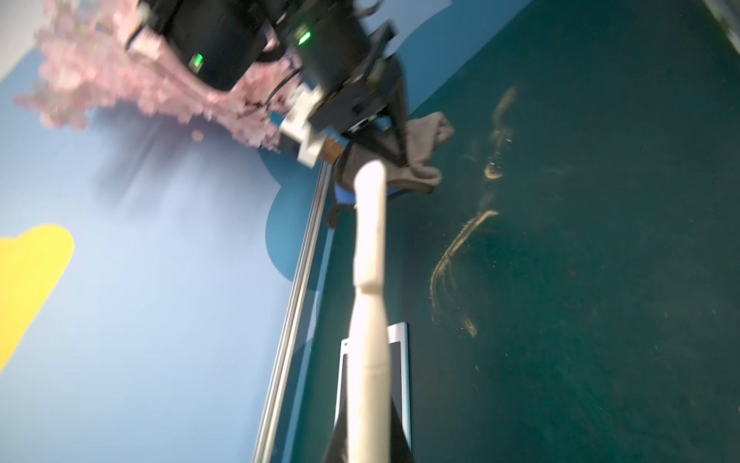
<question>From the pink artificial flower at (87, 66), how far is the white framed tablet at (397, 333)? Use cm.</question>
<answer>55.1 cm</answer>
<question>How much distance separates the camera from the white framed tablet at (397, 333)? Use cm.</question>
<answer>41.6 cm</answer>
